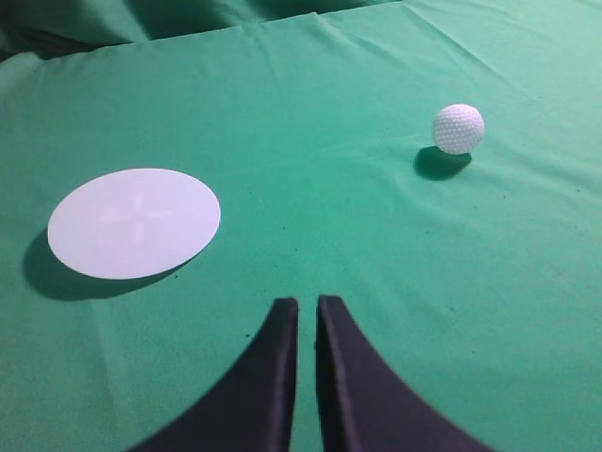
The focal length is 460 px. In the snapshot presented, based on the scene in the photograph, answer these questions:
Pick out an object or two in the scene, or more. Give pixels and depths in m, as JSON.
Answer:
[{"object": "ball", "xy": [457, 128], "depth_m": 0.356}, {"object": "empty plate", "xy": [134, 221], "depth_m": 0.341}]

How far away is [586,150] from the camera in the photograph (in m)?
0.373

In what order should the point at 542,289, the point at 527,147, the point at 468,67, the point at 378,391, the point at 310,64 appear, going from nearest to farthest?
the point at 378,391, the point at 542,289, the point at 527,147, the point at 468,67, the point at 310,64

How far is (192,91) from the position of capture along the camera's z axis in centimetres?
51.5

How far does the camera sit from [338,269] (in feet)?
0.976

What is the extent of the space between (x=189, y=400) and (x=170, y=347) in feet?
0.119

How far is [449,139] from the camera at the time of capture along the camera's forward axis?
0.364 m

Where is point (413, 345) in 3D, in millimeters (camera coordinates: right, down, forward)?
(61, 73, 253)

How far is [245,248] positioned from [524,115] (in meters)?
0.284

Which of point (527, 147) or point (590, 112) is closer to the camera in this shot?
point (527, 147)

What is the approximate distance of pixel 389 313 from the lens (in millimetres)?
270

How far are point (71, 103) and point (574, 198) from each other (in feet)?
1.634

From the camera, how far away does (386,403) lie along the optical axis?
0.072 m

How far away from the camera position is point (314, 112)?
0.458m

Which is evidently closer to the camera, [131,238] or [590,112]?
[131,238]

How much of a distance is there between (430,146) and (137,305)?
0.862ft

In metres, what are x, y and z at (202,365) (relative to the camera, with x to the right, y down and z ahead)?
(-0.054, 0.085, 0.254)

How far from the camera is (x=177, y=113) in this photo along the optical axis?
48.0 centimetres
